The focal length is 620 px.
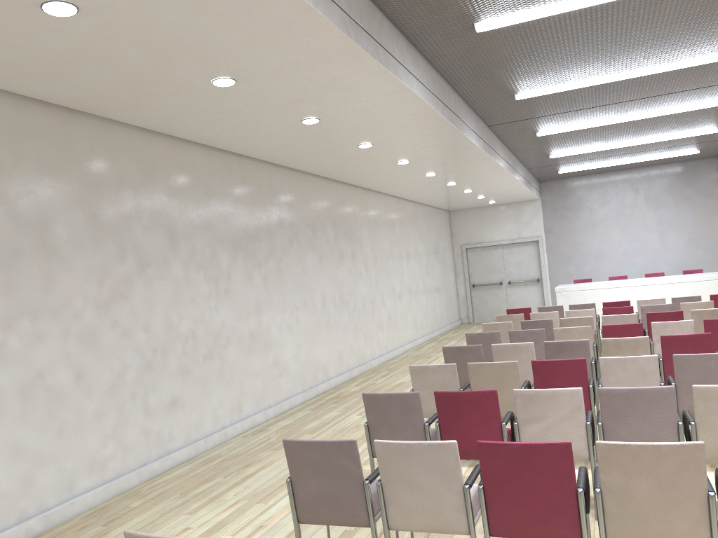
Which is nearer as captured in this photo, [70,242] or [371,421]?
[371,421]

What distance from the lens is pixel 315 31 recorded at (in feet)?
14.3

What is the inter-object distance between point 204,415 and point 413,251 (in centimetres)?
906

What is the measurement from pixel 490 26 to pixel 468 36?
340mm

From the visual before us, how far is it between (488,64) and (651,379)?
388 cm

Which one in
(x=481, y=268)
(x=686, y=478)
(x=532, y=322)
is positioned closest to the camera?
(x=686, y=478)

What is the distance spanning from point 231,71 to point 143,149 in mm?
1922

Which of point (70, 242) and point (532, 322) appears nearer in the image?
point (70, 242)

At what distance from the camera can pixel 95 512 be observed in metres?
5.22

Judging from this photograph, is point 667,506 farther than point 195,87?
No

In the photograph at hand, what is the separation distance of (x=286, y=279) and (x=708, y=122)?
863 centimetres

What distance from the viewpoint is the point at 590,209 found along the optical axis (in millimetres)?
17737

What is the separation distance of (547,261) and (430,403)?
13.4 metres

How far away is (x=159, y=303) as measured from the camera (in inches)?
255

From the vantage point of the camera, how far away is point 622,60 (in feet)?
24.2

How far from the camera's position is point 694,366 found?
193 inches

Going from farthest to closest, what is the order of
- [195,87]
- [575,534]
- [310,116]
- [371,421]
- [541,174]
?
[541,174]
[310,116]
[195,87]
[371,421]
[575,534]

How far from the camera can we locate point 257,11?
397 centimetres

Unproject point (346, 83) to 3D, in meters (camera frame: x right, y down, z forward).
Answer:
(-0.12, -1.68, 5.60)

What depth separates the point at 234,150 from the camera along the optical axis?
7.91m

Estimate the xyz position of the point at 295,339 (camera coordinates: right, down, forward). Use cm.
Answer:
(-94, 103, 917)

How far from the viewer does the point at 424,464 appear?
125 inches

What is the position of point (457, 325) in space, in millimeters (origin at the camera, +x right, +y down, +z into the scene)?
(2945, 1670, 18585)
